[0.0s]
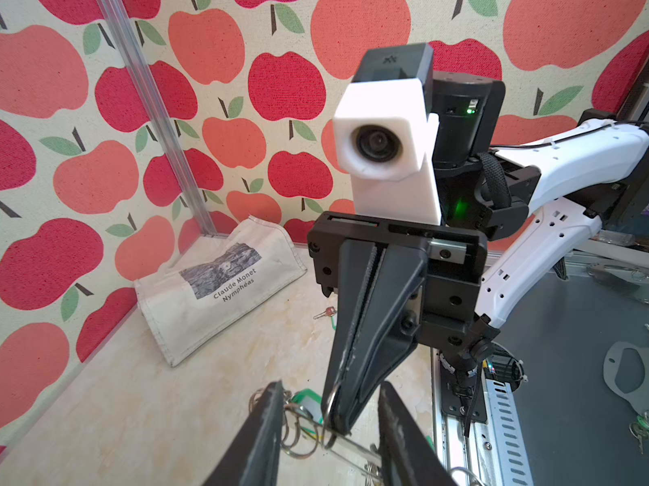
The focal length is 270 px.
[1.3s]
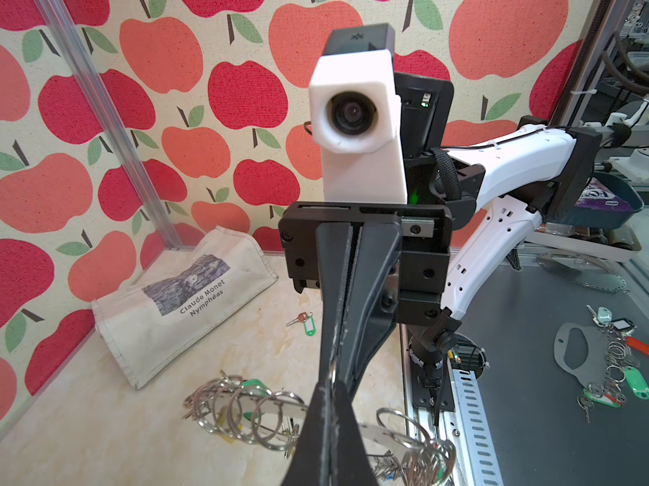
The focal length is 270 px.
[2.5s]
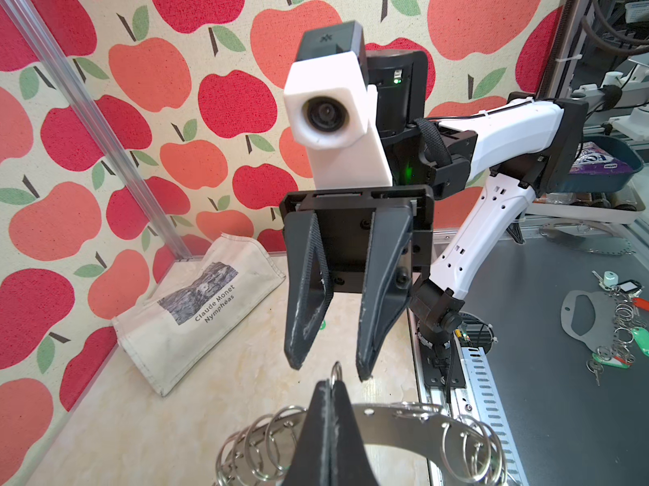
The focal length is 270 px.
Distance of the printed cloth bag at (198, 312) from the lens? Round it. Approx. 62 cm
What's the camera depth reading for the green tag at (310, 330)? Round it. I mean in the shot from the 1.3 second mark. Approx. 61 cm
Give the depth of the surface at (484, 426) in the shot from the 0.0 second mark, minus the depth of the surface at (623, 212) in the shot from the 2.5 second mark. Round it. -21 cm
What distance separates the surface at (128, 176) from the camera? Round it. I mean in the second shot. Approx. 77 cm
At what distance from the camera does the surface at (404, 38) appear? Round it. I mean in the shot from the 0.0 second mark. Approx. 50 cm
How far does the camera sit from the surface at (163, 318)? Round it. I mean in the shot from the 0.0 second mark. Approx. 56 cm
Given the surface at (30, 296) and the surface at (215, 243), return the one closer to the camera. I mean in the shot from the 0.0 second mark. The surface at (30, 296)
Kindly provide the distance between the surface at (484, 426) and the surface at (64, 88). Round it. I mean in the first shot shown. Approx. 97 cm
